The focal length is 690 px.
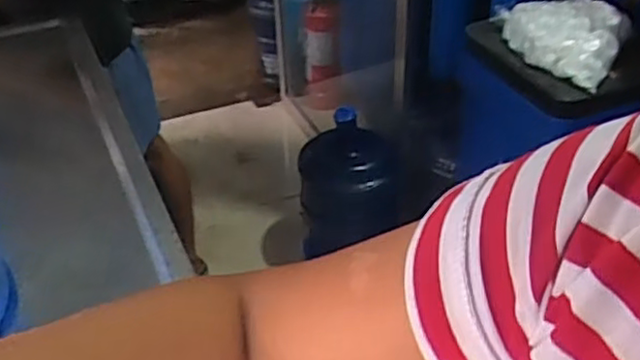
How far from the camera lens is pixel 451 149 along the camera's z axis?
1836 millimetres

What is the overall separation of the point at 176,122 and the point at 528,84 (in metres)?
1.475

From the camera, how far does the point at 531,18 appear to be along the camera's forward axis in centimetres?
131.8

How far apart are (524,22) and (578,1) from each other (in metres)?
0.121

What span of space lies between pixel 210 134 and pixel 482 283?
2.195 metres

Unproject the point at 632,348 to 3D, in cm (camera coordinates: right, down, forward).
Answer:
(10.8, 5.9, 24.2)

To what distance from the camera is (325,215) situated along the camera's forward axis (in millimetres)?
1687

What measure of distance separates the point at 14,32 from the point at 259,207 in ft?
3.732

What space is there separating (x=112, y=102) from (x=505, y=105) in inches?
44.15

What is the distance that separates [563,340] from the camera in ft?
0.832

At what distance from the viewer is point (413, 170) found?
1755 mm

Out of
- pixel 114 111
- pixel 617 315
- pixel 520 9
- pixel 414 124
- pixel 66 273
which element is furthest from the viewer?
pixel 414 124

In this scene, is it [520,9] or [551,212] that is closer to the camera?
[551,212]

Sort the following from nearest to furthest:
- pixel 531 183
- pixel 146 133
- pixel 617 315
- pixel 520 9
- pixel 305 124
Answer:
pixel 617 315 < pixel 531 183 < pixel 520 9 < pixel 146 133 < pixel 305 124

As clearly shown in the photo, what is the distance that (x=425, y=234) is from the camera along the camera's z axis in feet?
1.012

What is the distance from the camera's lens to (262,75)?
9.244ft

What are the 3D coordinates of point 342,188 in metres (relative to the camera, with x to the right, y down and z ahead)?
(0.055, 0.020, 1.698)

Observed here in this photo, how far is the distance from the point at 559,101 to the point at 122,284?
32.12 inches

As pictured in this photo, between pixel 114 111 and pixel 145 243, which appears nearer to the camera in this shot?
pixel 145 243

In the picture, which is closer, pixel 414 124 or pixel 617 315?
pixel 617 315

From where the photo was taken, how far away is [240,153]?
240.2 cm

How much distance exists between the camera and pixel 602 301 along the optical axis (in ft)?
0.796

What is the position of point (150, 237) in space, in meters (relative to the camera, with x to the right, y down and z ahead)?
(-0.197, 0.067, 0.803)
